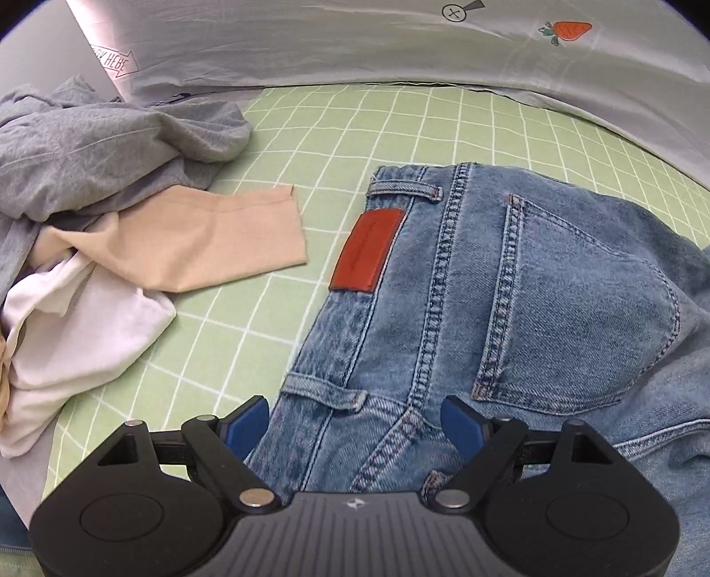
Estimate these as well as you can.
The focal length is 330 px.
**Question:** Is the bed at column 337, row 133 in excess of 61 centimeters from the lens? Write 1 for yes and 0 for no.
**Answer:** 0

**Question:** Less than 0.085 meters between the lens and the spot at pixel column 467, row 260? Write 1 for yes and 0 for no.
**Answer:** 0

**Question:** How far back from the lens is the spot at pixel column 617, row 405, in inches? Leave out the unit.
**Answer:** 5.7

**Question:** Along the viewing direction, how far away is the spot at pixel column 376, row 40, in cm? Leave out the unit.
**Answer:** 29.4

